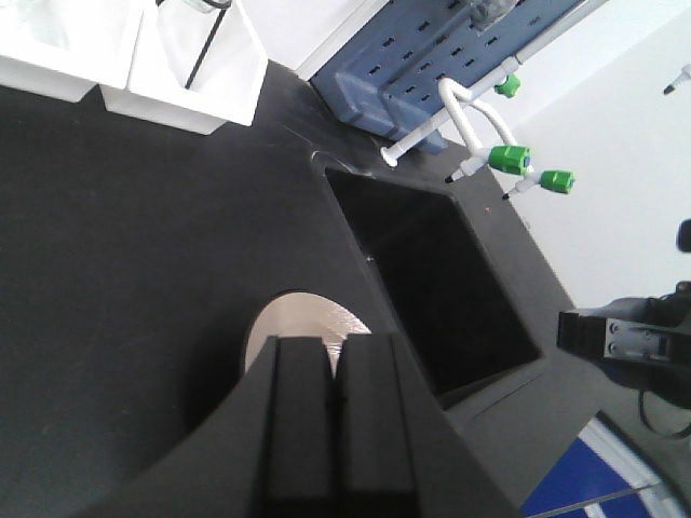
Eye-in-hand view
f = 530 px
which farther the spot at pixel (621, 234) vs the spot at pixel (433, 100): The spot at pixel (621, 234).
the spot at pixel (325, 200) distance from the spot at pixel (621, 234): 96 centimeters.
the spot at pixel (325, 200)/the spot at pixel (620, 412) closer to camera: The spot at pixel (325, 200).
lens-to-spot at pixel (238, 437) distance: 8 centimeters.
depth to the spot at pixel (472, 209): 120 centimeters.
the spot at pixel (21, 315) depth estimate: 37 centimeters.
